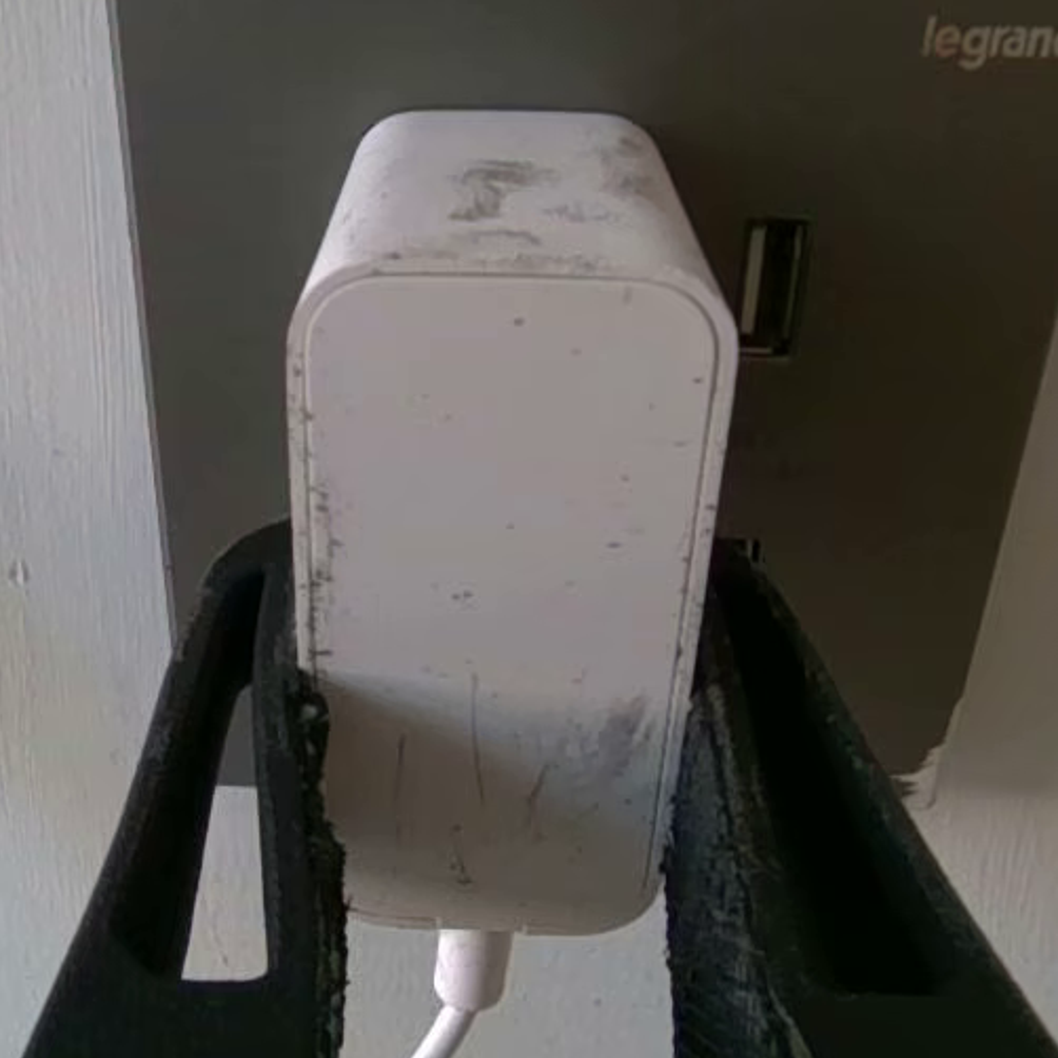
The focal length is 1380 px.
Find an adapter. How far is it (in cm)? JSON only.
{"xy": [508, 530], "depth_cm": 10.1}
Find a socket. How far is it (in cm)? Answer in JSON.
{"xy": [911, 380], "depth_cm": 13.8}
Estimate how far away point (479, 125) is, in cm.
12.4
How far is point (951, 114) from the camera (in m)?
0.125
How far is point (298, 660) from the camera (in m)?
0.110
